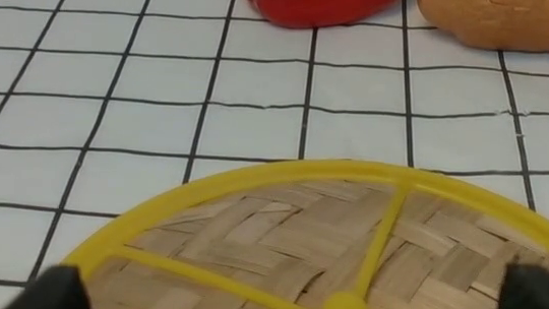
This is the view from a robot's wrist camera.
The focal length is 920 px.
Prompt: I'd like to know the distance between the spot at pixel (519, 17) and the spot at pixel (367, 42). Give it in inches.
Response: 3.1 in

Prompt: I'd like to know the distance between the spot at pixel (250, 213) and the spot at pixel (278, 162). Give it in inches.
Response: 1.7 in

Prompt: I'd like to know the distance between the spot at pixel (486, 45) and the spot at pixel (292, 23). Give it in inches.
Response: 3.9 in

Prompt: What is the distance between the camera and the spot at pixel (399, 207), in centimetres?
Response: 35.5 cm

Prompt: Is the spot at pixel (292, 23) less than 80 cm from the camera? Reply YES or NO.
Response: YES

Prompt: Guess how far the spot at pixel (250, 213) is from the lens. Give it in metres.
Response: 0.356 m

